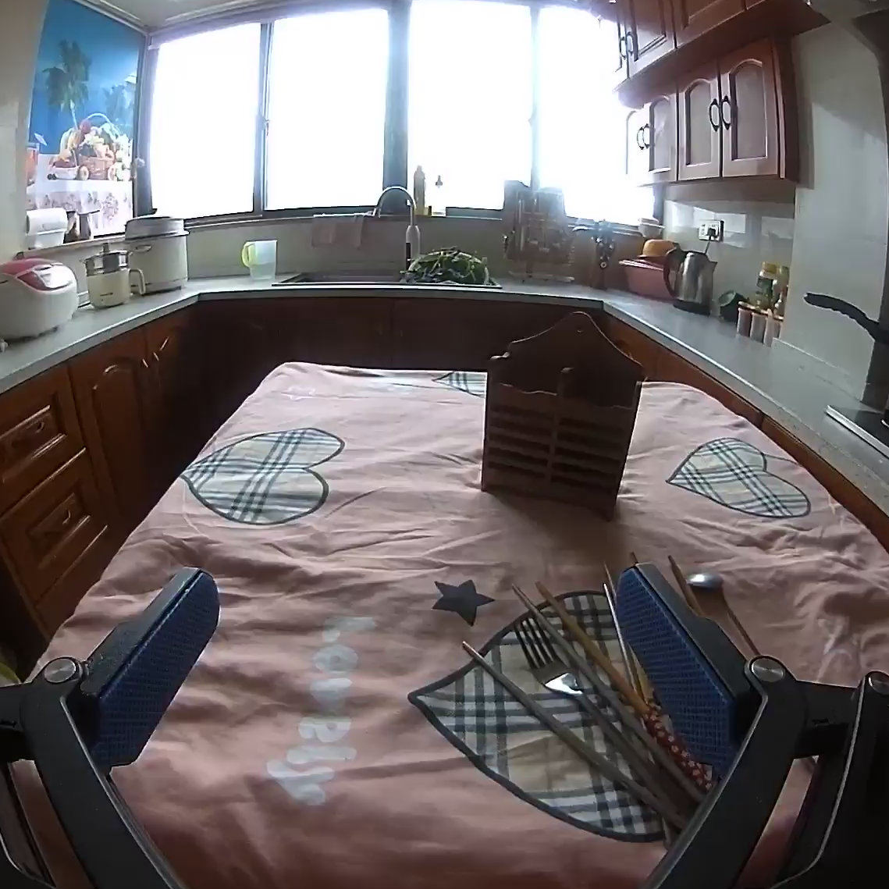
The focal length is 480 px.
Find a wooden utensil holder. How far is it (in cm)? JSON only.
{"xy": [564, 392], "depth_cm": 42.8}
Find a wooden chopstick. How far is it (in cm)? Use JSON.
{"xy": [535, 709], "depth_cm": 25.6}
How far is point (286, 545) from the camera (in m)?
0.398
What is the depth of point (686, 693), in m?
0.069
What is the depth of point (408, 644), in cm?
30.8
